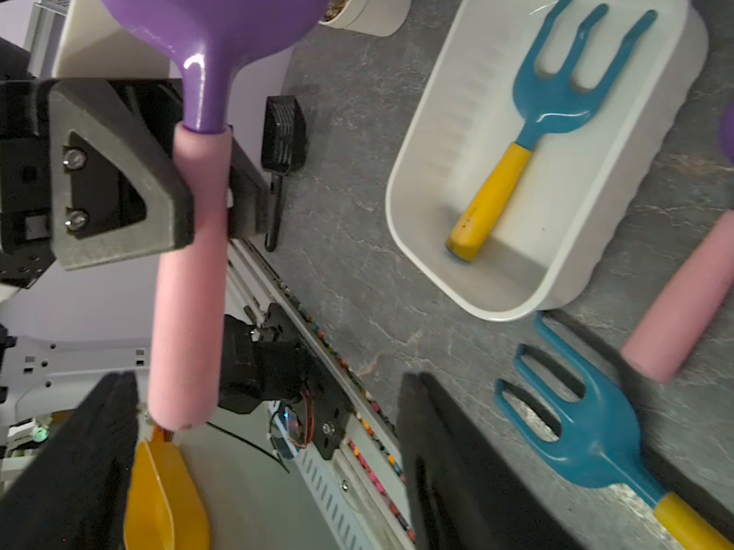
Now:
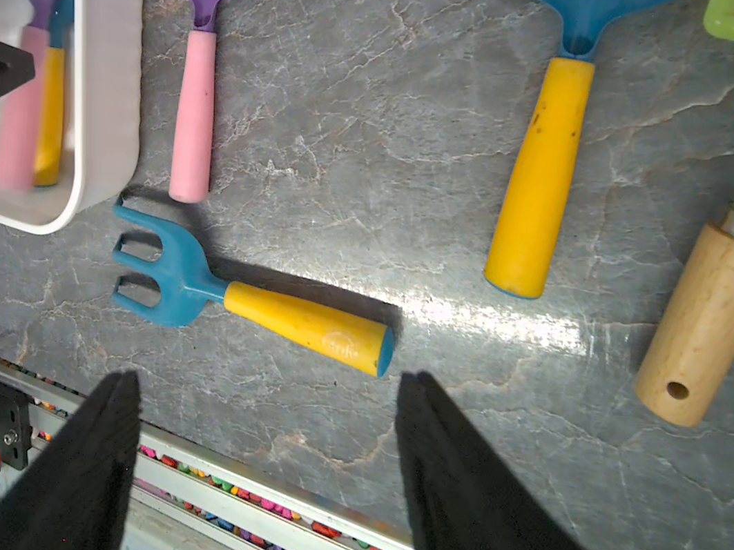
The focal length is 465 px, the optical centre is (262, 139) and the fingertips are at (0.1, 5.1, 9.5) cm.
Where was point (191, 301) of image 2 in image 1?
[597, 468]
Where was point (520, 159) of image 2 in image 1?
out of view
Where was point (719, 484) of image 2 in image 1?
out of view
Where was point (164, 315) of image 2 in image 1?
[552, 456]
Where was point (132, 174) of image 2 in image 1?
[568, 302]
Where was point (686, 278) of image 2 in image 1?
out of view
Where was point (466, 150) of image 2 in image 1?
out of view
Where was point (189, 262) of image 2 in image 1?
[614, 431]
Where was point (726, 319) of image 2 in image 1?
out of view
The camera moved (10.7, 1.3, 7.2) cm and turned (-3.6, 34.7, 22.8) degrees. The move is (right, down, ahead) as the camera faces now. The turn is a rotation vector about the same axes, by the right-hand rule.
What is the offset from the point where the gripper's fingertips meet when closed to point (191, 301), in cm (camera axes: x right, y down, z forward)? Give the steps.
Same point in image 1: (597, 468)
Lens distortion: small
Without the rotation = (597, 468) rotated by (3.6, -34.7, -22.8) degrees = (338, 291)
Disparity in x = 338 − 191 = 147 px
Pixels from centre = 338 − 262 = 76 px
Depth = (focal length × move right − pixels from centre × move ahead) ÷ disparity = (465 × 10.7 − 76 × 7.2) ÷ 147 = (4975.5 − 547.2) ÷ 147 = 4428.3 ÷ 147 = 30.1 cm
Right of the camera ≈ -4.6 cm
Down from the camera ≈ 9.8 cm
From the fingertips = (right, down, depth) − fingertips = (-4.6, 9.8, 30.1) − (0.1, 5.1, 9.5) = (-4.7, 4.7, 20.6) cm
Between the fingers? no
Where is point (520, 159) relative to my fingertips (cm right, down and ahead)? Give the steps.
Same point in image 1: out of view, so can't triangulate
Depth by eye ≈ 21.2 cm
Right of the camera = (x − centre x) × depth ÷ focal length = (520 − 262) × 21.2 ÷ 465 = 11.8 cm
Down from the camera = (y − centre y) × depth ÷ focal length = (159 − 139) × 21.2 ÷ 465 = 0.9 cm
From the fingertips = (right, down, depth) − fingertips = (11.8, 0.9, 21.2) − (0.1, 5.1, 9.5) = (11.7, -4.2, 11.7) cm
Between the fingers? no
